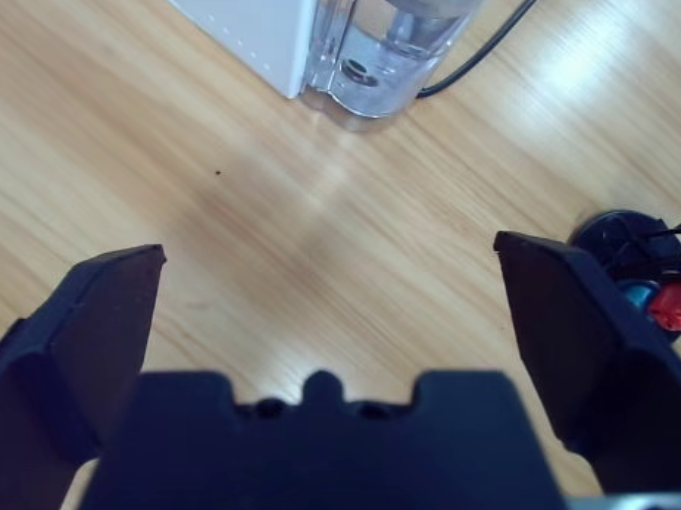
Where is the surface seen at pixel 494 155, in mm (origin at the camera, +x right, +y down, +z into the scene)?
(118, -76, 342)

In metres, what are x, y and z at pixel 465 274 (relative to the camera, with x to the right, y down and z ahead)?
(0.091, 0.014, 0.322)

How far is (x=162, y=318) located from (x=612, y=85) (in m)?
0.396

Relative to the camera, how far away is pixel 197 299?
0.925 ft

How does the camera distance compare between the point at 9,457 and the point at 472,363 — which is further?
the point at 472,363

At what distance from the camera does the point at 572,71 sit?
1.207 feet

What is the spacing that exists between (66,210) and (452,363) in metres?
0.278

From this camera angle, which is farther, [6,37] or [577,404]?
[6,37]

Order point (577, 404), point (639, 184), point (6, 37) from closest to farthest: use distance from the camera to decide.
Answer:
point (577, 404)
point (6, 37)
point (639, 184)

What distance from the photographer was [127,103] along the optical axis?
29.4 cm

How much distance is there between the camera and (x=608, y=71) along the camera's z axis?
1.229ft

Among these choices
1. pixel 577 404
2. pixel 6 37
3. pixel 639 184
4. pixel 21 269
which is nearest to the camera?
pixel 577 404

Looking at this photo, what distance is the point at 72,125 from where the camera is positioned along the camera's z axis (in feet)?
0.933

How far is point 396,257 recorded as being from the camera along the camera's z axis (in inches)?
12.35

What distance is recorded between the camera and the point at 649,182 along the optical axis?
365 millimetres

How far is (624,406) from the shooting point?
7.6 cm

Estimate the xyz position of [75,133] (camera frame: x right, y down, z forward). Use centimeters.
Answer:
(-17.5, -8.1, 28.4)

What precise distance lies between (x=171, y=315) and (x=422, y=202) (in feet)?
0.632

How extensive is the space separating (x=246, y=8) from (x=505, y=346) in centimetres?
27.9

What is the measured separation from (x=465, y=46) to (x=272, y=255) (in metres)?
0.224

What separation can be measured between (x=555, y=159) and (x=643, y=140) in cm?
8.5

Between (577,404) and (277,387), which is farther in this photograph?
(277,387)

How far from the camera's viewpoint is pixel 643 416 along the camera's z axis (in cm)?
7.2
